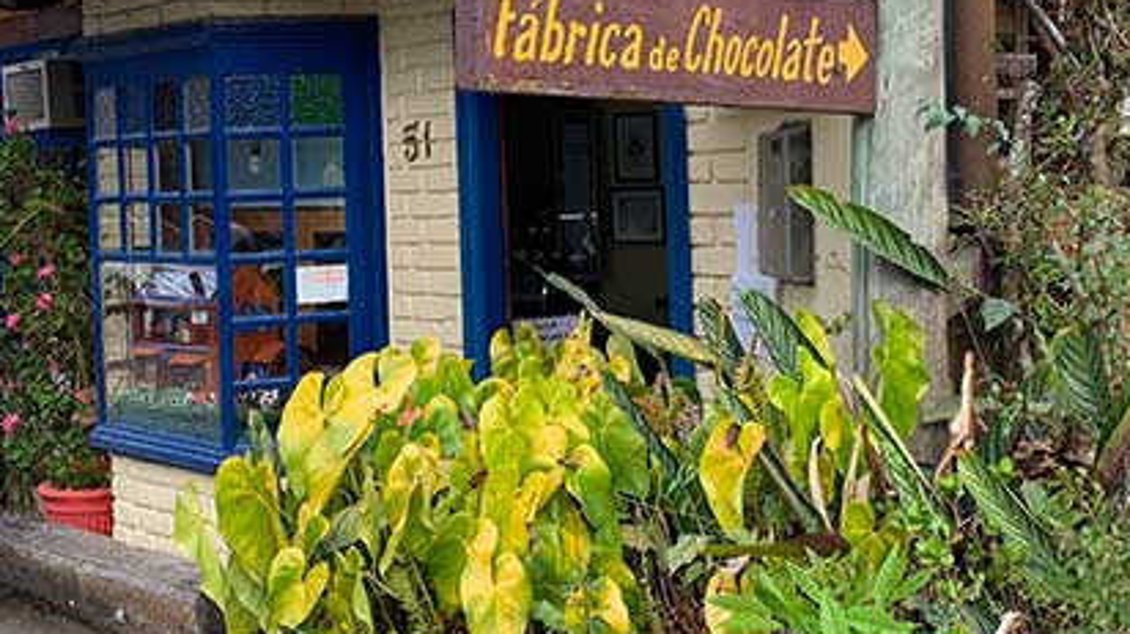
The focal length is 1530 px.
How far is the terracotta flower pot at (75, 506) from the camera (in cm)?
711.7
